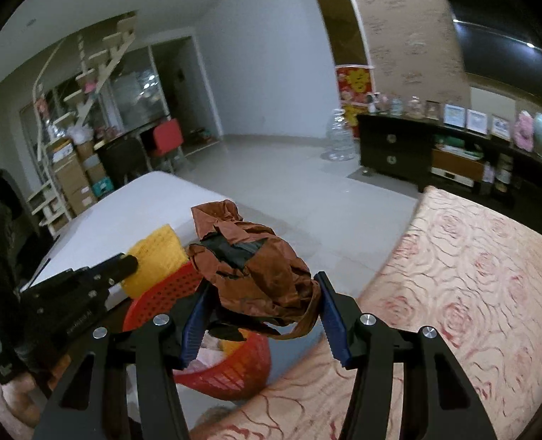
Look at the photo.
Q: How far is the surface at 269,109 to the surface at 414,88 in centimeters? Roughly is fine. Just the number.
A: 173
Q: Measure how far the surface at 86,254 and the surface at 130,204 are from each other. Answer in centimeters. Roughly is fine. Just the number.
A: 28
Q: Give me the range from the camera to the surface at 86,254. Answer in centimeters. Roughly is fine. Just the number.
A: 47
